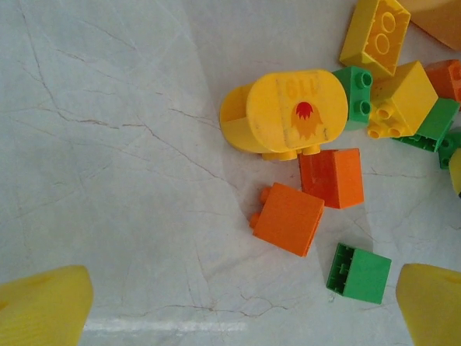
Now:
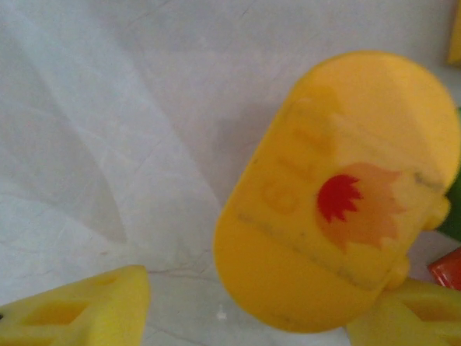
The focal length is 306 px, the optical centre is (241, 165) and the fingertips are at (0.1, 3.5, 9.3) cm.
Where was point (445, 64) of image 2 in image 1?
[337, 61]
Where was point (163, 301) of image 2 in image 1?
[189, 135]
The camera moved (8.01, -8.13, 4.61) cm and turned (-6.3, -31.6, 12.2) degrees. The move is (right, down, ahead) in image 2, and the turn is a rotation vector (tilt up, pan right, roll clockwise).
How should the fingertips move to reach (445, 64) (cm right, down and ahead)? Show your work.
Match in image 1: (337, 61)
Lens distortion: small
Without the rotation = (337, 61) rotated by (6.3, 31.6, -12.2) degrees = (559, -86)
Parallax in y = -86 − 64 = -150 px
Pixels from centre = -86 − 165 = -251 px
Depth = (focal length × move down − pixels from centre × move ahead) / parallax = (306 × (-8.13) − (-251) × 4.61) / (-150) = (-2487.78 − (-1157.11)) / (-150) = -1330.67 / (-150) = 8.9 cm
Right of the camera = (x − centre x) × depth / focal length = (445 − 241) × 8.9 / 306 = 5.9 cm
Down from the camera = (y − centre y) × depth / focal length = (64 − 165) × 8.9 / 306 = -2.9 cm
From the fingertips = (right, down, depth) − fingertips = (5.9, -2.9, 8.9) − (0.1, 3.5, 9.3) = (5.8, -6.4, -0.4) cm
Is that point where the fingertips would close? no
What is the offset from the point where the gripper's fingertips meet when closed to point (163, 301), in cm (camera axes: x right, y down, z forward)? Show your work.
Match in image 1: (189, 135)
Lens distortion: small
Without the rotation = (189, 135) rotated by (6.3, 31.6, -12.2) degrees = (354, 91)
Parallax in y = 91 − 301 = -210 px
Pixels from centre = 91 − 165 = -74 px
Depth = (focal length × move down − pixels from centre × move ahead) / parallax = (306 × (-8.13) − (-74) × 4.61) / (-210) = (-2487.78 − (-341.14)) / (-210) = -2146.64 / (-210) = 10.2 cm
Right of the camera = (x − centre x) × depth / focal length = (163 − 241) × 10.2 / 306 = -2.6 cm
Down from the camera = (y − centre y) × depth / focal length = (301 − 165) × 10.2 / 306 = 4.5 cm
From the fingertips = (right, down, depth) − fingertips = (-2.6, 4.5, 10.2) − (0.1, 3.5, 9.3) = (-2.7, 1.0, 0.9) cm
Is that point where the fingertips would close? maybe
